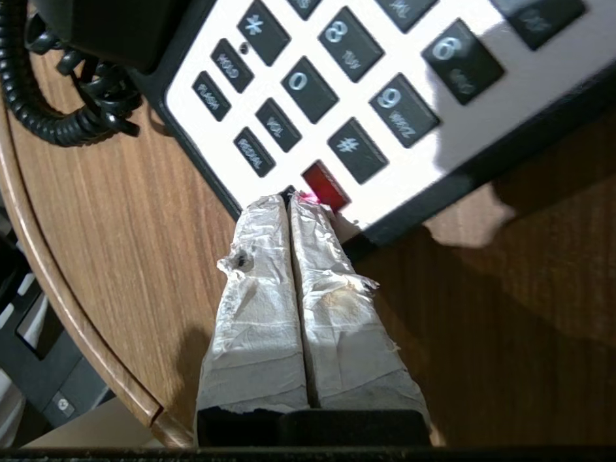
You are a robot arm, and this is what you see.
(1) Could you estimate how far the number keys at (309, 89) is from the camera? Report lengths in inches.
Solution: It's roughly 4.2 inches from the lens.
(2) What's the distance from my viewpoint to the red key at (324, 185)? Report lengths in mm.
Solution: Depth: 116 millimetres.
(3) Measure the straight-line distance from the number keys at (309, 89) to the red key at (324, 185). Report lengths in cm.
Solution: ~2.6 centimetres
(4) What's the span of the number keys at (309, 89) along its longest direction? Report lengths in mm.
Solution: Around 14 millimetres long.
